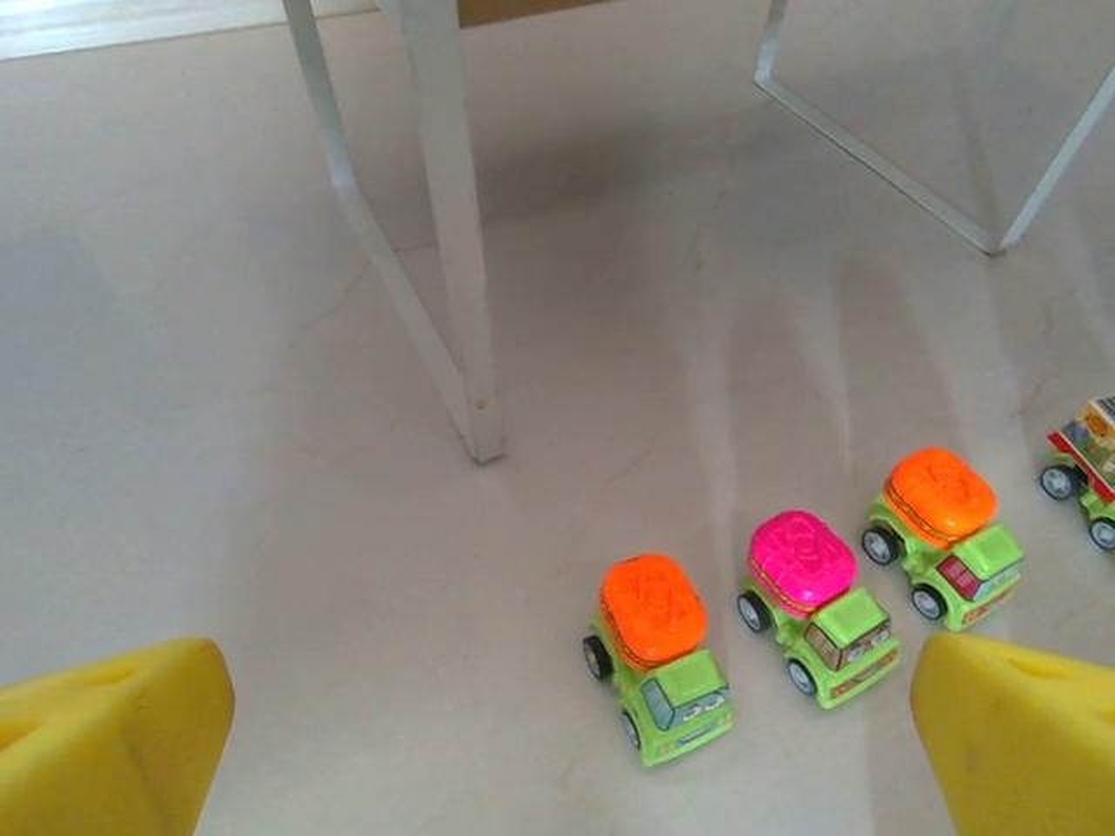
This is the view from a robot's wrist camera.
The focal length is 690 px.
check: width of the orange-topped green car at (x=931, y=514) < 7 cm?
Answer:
yes
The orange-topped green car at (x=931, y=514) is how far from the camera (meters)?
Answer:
0.21
